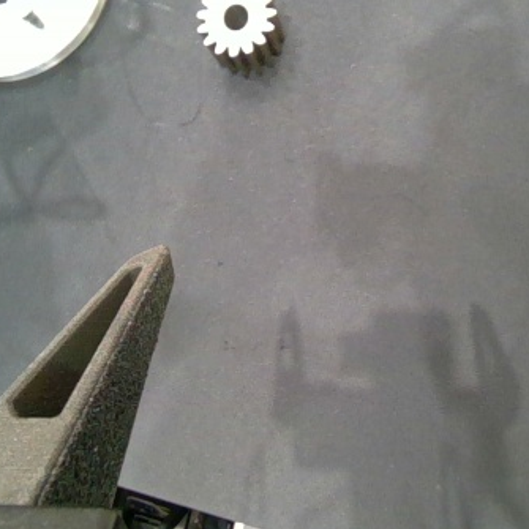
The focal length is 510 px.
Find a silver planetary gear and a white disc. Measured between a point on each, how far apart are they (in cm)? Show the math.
Silver planetary gear: at (239, 29), depth ≈ 27.7 cm
White disc: at (0, 40), depth ≈ 30.4 cm
Offset across the image ≈ 14.7 cm
Depth offset = 30.4 − 27.7 = 2.7 cm
Straight-line distance = √(offset across the image² + depth offset²) = √(14.7² + 2.7²) = 14.9 cm
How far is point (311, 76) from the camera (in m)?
0.288
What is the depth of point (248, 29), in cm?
26.6
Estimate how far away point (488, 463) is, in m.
0.269
